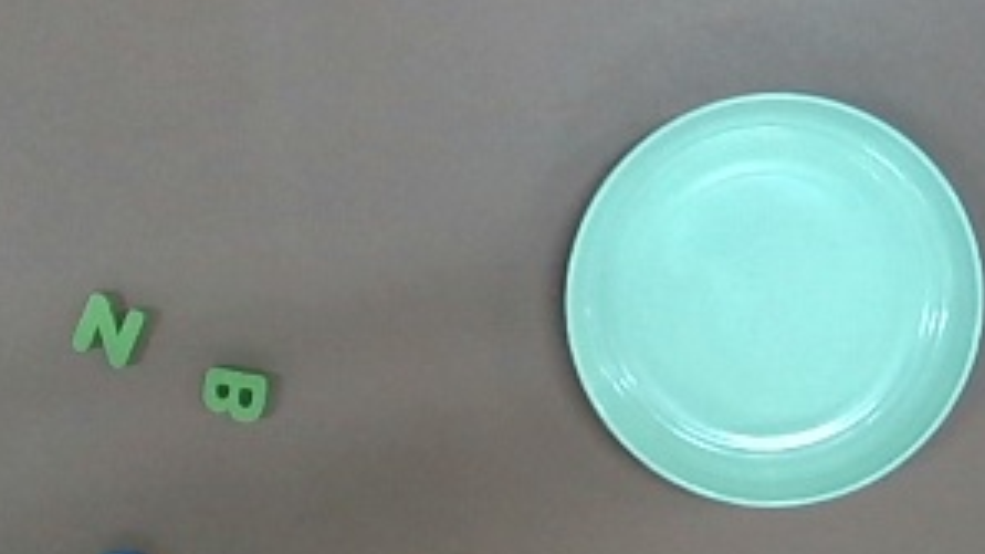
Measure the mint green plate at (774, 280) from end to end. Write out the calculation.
Physical span ≈ 19.7 cm
Edge pixels: (568, 300), (983, 300)
Span in pixels = 983 - 568 = 415 px
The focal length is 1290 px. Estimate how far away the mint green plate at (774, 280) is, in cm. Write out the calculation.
Depth = focal length × physical span / span in pixels = 1290 × 19.7 / 415 = 61.2 cm
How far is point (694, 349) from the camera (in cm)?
63.2
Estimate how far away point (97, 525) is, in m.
0.65
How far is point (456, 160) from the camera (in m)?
0.64
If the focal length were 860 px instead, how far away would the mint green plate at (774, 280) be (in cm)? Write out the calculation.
Depth = focal length × physical span / span in pixels = 860 × 19.7 / 415 = 40.8 cm
